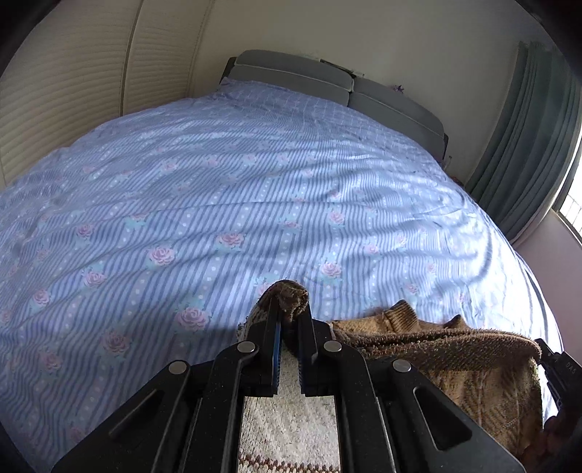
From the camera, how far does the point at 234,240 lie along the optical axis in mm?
208

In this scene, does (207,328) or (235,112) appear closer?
(207,328)

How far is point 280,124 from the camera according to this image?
61.5cm

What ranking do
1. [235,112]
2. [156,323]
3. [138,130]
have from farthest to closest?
[235,112] → [138,130] → [156,323]

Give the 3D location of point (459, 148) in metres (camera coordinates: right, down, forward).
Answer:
(1.726, -0.994, 1.593)

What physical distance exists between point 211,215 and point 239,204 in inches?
1.45

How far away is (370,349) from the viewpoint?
0.135m

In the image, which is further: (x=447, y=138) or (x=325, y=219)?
(x=447, y=138)

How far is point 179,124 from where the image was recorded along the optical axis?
1.401 feet

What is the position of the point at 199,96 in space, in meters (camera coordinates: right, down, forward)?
(-0.809, -1.387, 1.593)

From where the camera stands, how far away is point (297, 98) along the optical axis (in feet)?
3.440

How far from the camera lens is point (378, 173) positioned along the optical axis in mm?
488

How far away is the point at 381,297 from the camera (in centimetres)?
21.0

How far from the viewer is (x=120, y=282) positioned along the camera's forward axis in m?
0.146

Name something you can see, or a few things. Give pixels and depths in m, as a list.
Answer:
- bed [218, 204]: 0.240 m

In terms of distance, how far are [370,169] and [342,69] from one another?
143.9 centimetres

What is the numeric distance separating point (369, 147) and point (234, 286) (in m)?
0.738

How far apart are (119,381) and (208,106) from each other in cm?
91.5
